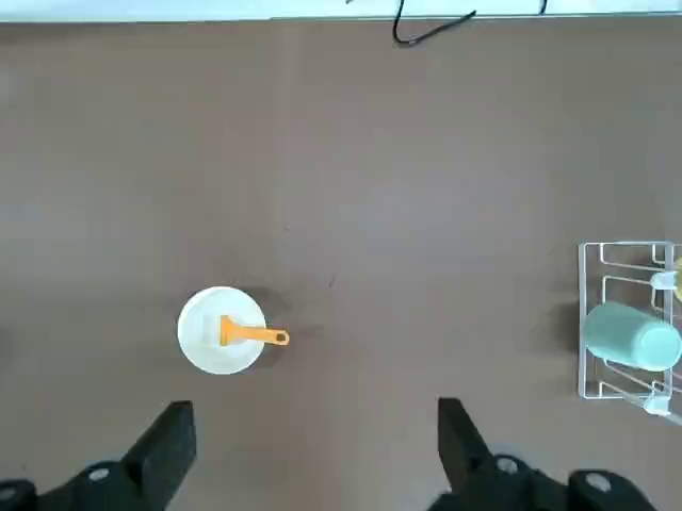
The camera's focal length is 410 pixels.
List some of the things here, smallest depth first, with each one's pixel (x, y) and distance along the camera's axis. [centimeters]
1. turquoise cup: [617, 332]; 48.7 cm
2. orange brush: [230, 331]; 57.9 cm
3. white plate: [198, 320]; 57.9 cm
4. white dish rack: [623, 270]; 60.9 cm

